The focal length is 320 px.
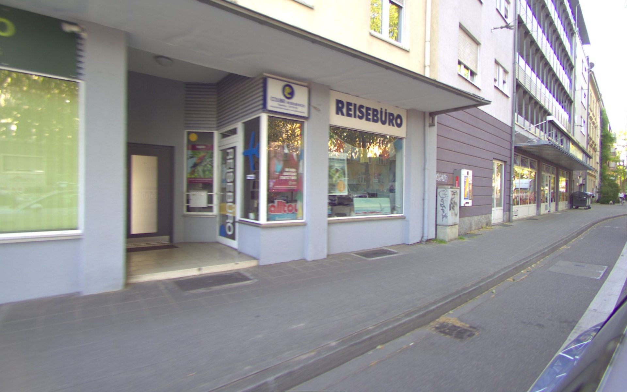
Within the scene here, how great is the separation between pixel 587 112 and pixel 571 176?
1218 cm

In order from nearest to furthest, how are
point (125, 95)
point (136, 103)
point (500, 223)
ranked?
point (125, 95) → point (136, 103) → point (500, 223)

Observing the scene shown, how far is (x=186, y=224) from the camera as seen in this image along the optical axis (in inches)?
284

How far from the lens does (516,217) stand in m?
14.4

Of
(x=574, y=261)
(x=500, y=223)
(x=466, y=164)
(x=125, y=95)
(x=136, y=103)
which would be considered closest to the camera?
(x=125, y=95)

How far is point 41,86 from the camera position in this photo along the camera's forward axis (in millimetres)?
4206

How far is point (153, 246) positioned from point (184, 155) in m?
1.98

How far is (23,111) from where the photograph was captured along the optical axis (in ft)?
13.4

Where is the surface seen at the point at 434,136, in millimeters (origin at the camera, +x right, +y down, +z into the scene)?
(3166, -1371, 8193)

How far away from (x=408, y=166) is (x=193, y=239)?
5229 mm

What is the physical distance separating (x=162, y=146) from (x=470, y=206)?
29.3 ft

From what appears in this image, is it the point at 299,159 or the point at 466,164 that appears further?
the point at 466,164

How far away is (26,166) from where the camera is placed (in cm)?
412

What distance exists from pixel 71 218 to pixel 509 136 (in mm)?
14572

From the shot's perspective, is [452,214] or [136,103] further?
[452,214]

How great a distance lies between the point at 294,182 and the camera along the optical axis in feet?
19.4

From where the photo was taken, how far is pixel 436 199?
8.23 m

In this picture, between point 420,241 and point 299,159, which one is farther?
point 420,241

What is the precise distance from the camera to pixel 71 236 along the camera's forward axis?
3908mm

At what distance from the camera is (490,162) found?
11.5 metres

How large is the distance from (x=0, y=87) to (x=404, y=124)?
23.3 ft

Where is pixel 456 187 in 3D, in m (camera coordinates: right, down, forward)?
(3.86, -0.12, 8.51)

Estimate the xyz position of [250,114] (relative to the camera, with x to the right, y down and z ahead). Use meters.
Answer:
(-1.05, -1.34, 5.83)
